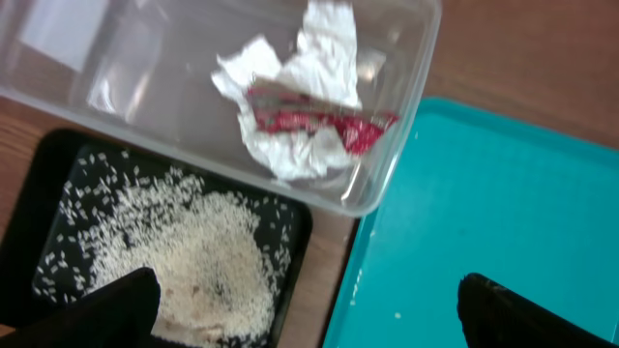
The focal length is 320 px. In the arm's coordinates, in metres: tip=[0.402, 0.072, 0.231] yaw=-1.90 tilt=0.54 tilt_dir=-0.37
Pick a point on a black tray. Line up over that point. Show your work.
Black tray: pixel (37, 223)
Going straight down, the gripper lands at: (303, 226)
Gap right in the image: about -0.274 m
Gap up in the image: about 0.000 m
Image right, in the arm's axes = (cos(yaw), sin(yaw)) = (cos(-1.90), sin(-1.90)) = (-0.323, -0.946)
Image up, in the arm's axes = (-sin(yaw), cos(yaw)) = (0.946, -0.323)
Move = gap right * image right + gap up * image up = -0.274 * (-0.323, -0.946) + 0.000 * (0.946, -0.323) = (0.089, 0.259) m
New position = tip + move = (0.402, 0.072) + (0.089, 0.259) = (0.491, 0.331) m
Length of the move = sqrt(0.089^2 + 0.259^2) = 0.274 m
Already lined up (within 0.02 m)? 0.274 >= 0.02, so no
